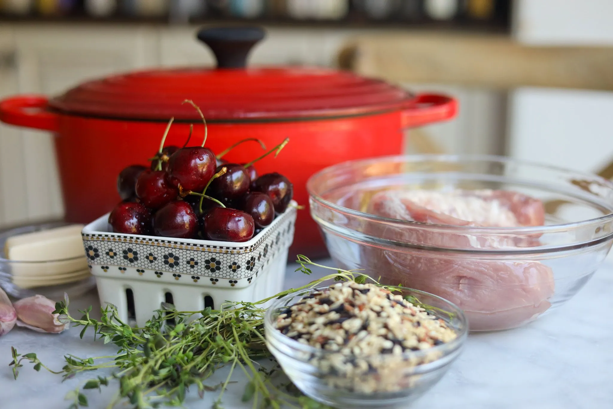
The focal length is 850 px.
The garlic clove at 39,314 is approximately 2.1 centimetres in width.
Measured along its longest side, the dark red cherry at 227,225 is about 2.9 centimetres.
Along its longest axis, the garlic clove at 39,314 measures 3.4 centimetres.
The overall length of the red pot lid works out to 26.2 centimetres.
